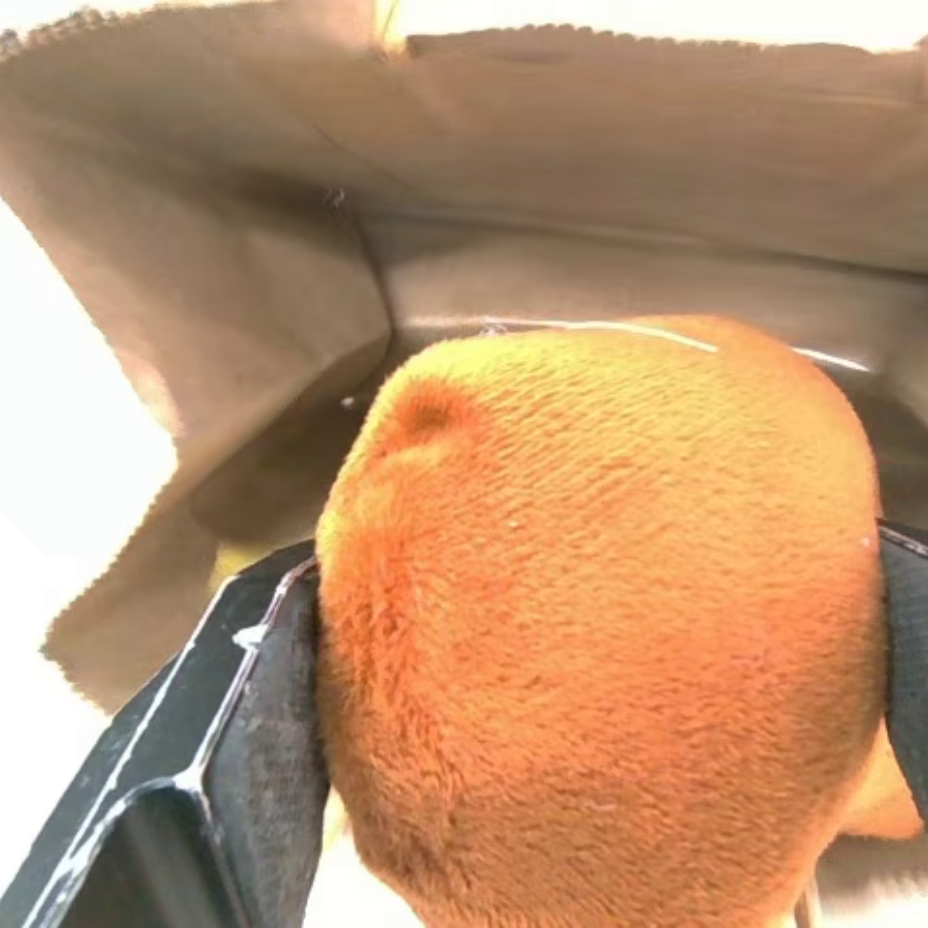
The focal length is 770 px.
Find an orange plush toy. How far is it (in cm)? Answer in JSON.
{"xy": [600, 617], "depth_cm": 7.7}
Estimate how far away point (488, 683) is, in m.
0.08
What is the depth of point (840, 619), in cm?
8.2
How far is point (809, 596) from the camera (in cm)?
8.1
